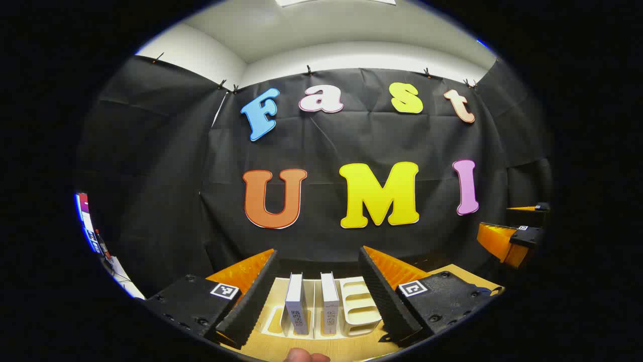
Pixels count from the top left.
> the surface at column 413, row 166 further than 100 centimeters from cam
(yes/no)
no
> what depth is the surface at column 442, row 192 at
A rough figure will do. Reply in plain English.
It's 57 centimeters away.
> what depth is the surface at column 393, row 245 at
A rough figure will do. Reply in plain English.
61 centimeters or so.
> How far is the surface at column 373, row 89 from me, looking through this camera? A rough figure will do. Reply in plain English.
The surface at column 373, row 89 sits about 81 centimeters away.
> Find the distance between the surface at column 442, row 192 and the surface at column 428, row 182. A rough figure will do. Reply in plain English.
I'd say 9 centimeters.
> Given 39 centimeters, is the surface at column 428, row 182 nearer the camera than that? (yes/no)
no
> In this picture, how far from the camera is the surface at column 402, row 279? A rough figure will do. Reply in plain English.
8 centimeters from the camera.
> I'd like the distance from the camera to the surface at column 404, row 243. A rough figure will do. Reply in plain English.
The surface at column 404, row 243 sits about 59 centimeters away.
